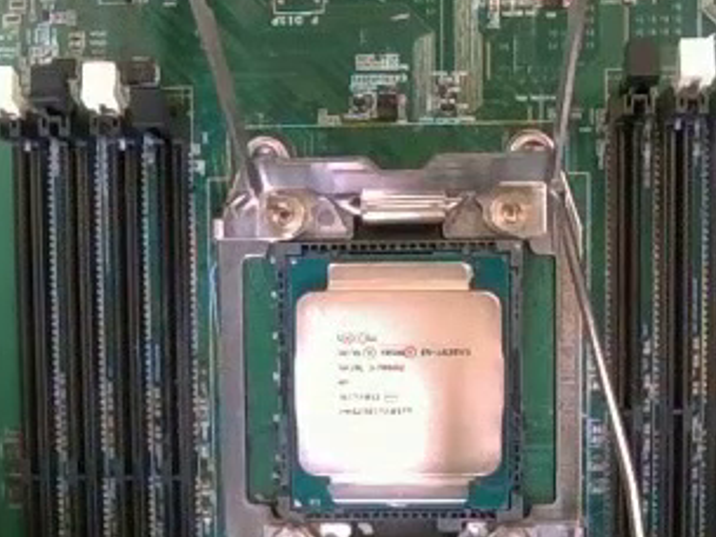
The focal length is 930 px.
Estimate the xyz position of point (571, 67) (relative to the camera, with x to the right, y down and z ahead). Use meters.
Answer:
(0.043, -0.040, 0.190)

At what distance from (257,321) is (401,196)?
0.131ft

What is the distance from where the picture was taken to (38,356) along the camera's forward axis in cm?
19.8

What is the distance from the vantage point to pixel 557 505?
189 millimetres

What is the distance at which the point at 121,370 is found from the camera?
19.8 cm

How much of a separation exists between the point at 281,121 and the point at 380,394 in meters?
0.061

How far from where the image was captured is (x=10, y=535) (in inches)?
7.90

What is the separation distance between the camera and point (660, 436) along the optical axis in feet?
0.615

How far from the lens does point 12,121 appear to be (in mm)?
187

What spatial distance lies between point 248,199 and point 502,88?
0.189 ft

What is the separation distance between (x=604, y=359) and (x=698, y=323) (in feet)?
0.067

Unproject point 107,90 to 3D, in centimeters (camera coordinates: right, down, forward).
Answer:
(-4.8, -3.4, 18.3)

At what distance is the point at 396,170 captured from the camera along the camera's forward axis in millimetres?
192

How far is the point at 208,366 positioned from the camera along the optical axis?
19.8cm

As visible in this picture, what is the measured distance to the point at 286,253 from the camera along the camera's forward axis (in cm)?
19.3

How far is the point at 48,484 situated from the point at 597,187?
133mm

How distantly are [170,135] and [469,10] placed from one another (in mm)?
67

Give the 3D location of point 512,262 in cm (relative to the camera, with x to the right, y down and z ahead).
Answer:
(3.1, -0.1, 18.9)
